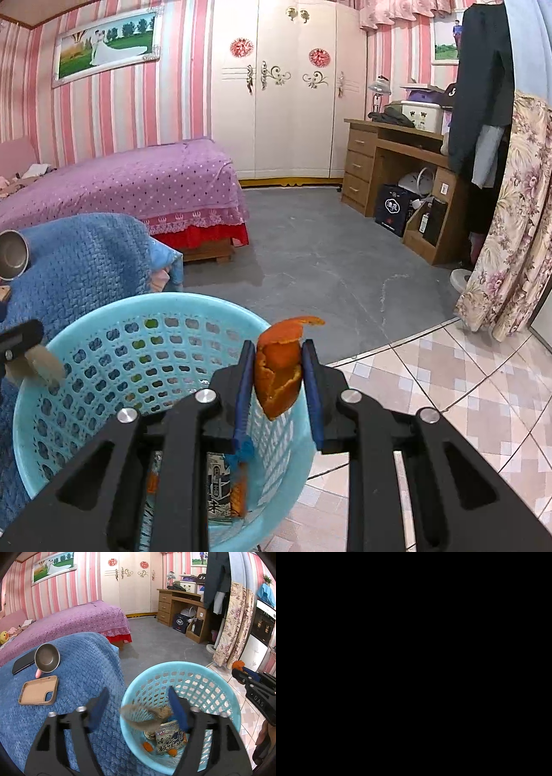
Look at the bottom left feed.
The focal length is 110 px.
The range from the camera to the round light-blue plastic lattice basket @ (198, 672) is 24.3 centimetres.
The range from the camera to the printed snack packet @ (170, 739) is 24.9 centimetres.
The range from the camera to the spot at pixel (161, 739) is 24.9 centimetres.
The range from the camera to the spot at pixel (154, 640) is 145.7 centimetres.
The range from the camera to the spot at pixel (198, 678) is 24.8 centimetres.
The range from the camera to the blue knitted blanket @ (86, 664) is 24.5 centimetres.
